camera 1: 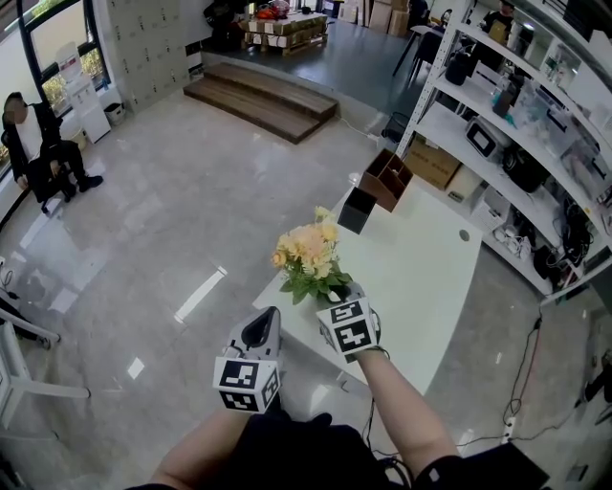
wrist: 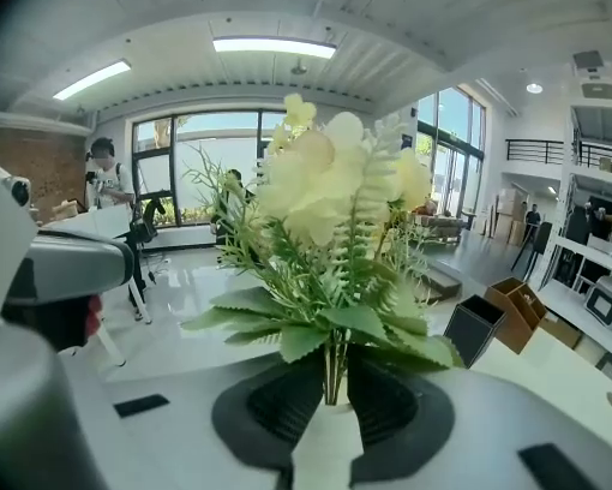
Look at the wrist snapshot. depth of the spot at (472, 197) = 14 ft
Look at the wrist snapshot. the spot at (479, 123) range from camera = 12 ft
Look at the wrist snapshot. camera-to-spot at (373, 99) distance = 9 ft
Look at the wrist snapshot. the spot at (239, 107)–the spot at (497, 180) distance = 24 ft
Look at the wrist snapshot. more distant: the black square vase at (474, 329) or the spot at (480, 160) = the spot at (480, 160)
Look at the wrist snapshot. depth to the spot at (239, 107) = 9 ft
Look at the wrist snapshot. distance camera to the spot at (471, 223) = 13 ft
